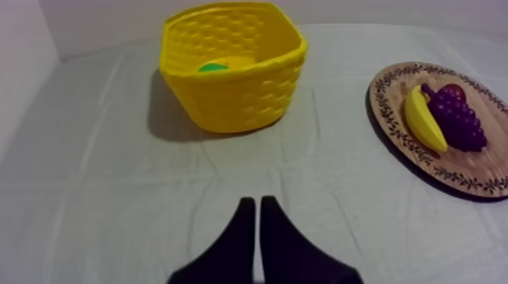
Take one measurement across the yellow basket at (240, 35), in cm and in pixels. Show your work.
Physical span ≈ 17.5 cm
Edge pixels: (159, 67), (301, 67)
Span in pixels = 301 - 159 = 142 px
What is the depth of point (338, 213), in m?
0.31
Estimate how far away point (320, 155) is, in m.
0.38
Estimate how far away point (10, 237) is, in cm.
28.8
